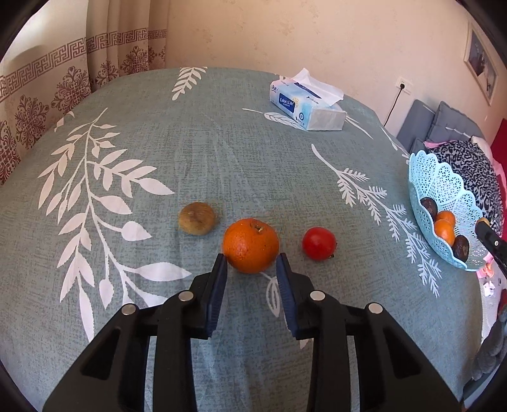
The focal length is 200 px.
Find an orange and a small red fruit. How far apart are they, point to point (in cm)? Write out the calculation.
Orange: pixel (250, 245), depth ≈ 11.6 cm
Small red fruit: pixel (318, 243), depth ≈ 14.0 cm
Offset in the image plane ≈ 5.1 cm
Depth offset = 14.0 - 11.6 = 2.4 cm
Straight-line distance = √(offset in the image plane² + depth offset²) = √(5.1² + 2.4²) = 5.6 cm
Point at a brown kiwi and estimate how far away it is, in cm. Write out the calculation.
Location: (197, 218)
Edge pixels: (182, 231), (211, 207)
Size in the image = √((211 - 182)² + (231 - 207)²) = 38 px
Real size ≈ 2.8 cm
Depth = focal length × real size / size in the image = 200 × 2.8 / 38 = 14.7 cm
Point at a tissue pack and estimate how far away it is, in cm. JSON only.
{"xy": [306, 103], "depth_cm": 25.9}
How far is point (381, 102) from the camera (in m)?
0.982
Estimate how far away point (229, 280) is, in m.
0.132
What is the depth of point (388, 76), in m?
0.822
